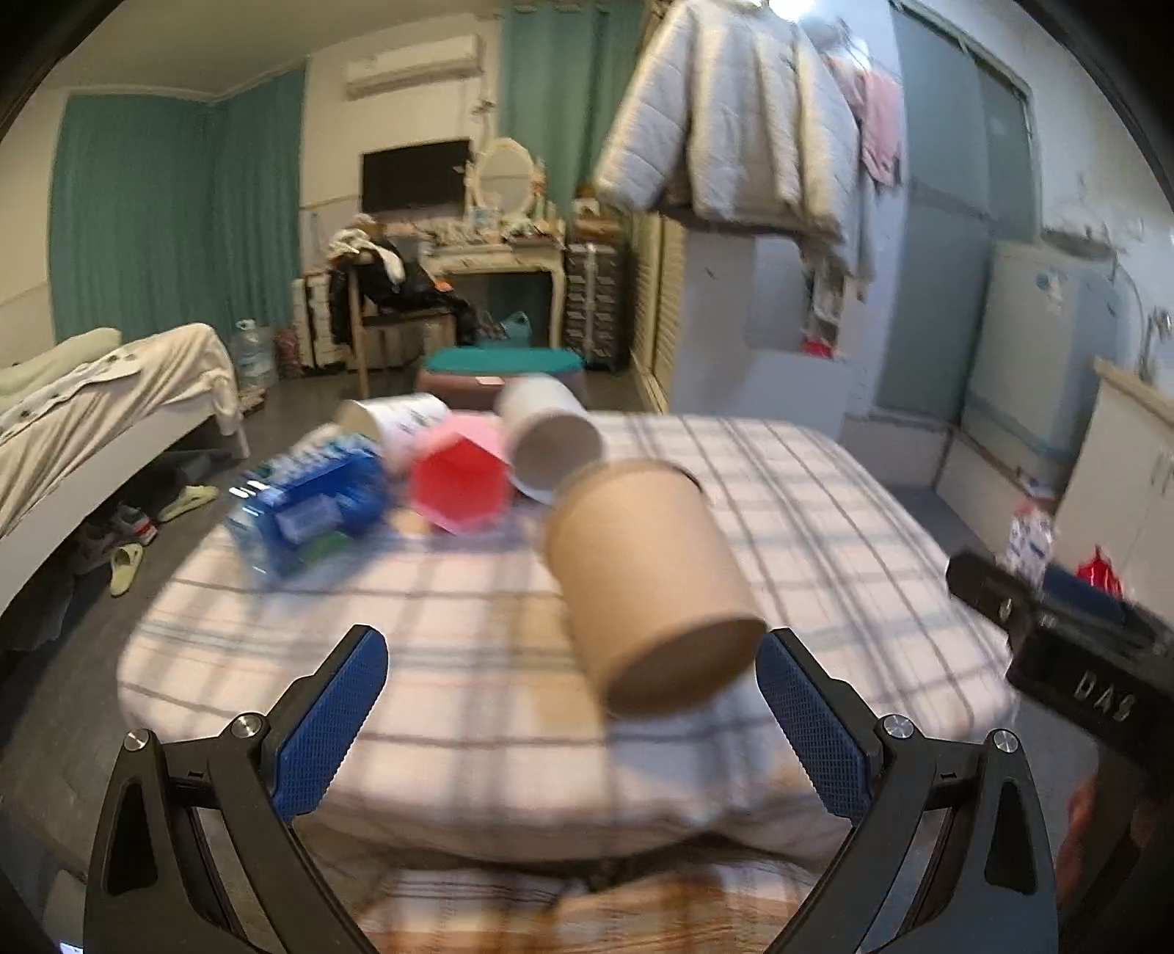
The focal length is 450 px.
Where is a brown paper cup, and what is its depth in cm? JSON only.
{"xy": [666, 621], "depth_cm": 14.3}
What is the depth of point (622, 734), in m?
0.173
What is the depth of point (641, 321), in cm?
211.7
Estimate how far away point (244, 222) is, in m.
2.217
